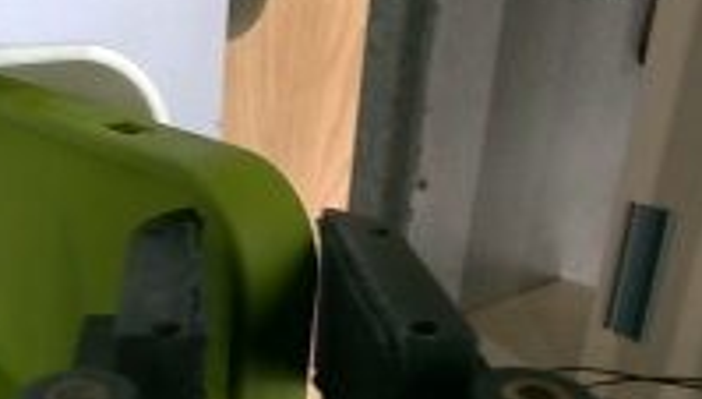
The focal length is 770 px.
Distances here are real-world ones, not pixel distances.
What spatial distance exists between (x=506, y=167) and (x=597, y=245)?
0.546 meters

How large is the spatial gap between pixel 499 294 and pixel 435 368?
1.765 metres

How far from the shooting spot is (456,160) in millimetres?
1554

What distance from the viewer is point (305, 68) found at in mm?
337

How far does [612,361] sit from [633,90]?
0.907 meters

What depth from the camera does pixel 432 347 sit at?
0.076 metres

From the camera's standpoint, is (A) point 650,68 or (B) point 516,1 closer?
(A) point 650,68

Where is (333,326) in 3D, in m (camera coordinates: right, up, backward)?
(-0.002, -0.015, -0.092)

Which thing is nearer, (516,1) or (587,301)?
(516,1)

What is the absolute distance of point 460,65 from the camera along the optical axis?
1486 mm

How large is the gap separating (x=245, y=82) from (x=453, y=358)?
0.250 m

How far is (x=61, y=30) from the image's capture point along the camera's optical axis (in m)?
0.225

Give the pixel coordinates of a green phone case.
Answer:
(47,245)

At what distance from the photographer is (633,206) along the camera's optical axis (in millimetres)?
1298

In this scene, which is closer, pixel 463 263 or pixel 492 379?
pixel 492 379

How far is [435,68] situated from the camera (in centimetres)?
143.6

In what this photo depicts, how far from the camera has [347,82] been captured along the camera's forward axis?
359 millimetres

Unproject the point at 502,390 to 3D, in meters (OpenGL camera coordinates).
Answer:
(0.013, -0.018, -0.074)
